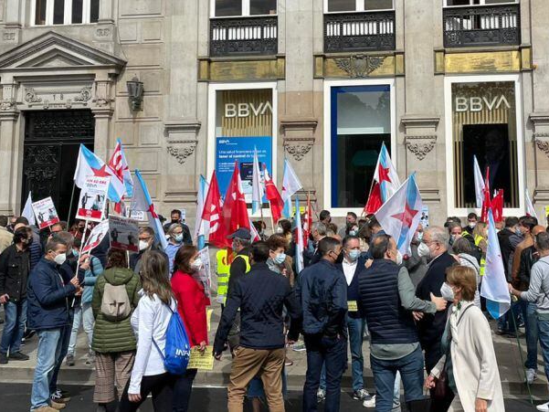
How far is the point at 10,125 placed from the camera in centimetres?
1740

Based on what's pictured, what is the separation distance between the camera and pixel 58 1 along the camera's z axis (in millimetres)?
18102

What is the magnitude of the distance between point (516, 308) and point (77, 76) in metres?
13.5

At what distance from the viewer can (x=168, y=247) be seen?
979 centimetres

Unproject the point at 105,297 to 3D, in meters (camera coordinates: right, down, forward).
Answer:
(-1.66, 0.91, 5.89)

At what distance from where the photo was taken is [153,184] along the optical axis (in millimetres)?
16364

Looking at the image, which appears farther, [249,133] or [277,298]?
[249,133]

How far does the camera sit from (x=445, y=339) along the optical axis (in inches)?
197

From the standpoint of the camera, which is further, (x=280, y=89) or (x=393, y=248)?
(x=280, y=89)

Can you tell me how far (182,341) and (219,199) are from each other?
3.94 metres

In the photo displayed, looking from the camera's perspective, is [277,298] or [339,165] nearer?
[277,298]

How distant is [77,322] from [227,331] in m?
4.34

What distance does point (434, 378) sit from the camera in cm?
503

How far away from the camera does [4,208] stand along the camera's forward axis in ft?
56.1

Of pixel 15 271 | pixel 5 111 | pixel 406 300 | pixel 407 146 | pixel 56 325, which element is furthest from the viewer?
pixel 5 111

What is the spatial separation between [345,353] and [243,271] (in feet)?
6.09

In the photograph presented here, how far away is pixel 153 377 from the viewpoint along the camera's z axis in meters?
5.39

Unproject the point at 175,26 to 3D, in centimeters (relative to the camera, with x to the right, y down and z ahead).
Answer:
(-275, -511, 1652)

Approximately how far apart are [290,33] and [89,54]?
574 cm

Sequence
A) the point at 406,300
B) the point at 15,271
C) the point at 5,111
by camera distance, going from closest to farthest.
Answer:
the point at 406,300
the point at 15,271
the point at 5,111

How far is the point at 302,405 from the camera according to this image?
654 centimetres

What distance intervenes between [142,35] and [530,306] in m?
13.5

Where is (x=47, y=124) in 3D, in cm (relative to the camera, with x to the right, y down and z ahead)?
(-661, -240, 1766)
